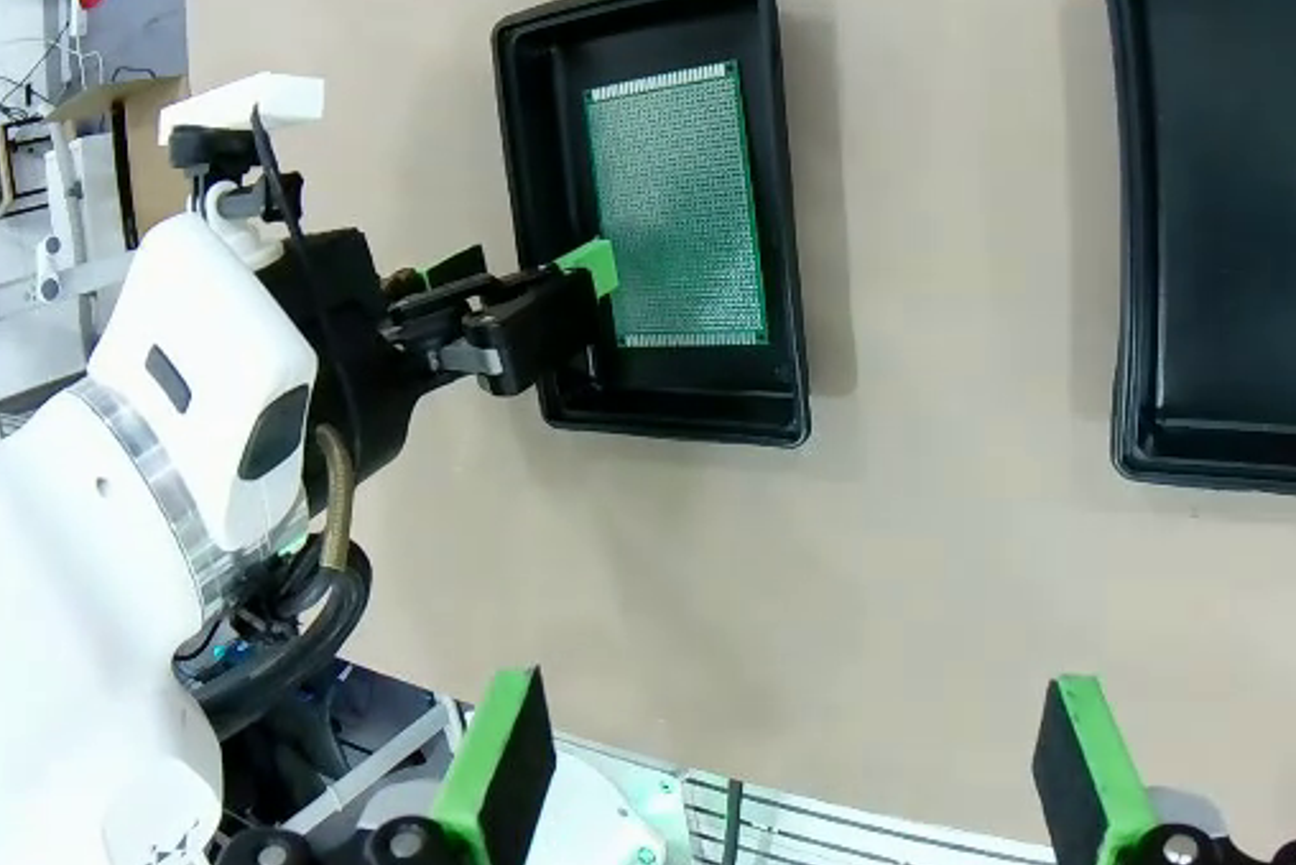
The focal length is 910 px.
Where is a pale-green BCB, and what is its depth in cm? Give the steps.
Pixel: (677, 207)
Endpoints: (659, 74), (692, 347)
Size in pixels = sqrt((692 - 659)^2 + (347 - 74)^2) = 275 px
Actual size: about 12.2 cm
Depth = focal length * actual size / size in pixels = 910 * 12.2 / 275 = 40.4 cm
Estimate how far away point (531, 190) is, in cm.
38.7
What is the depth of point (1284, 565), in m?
0.316
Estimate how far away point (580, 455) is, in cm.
45.4
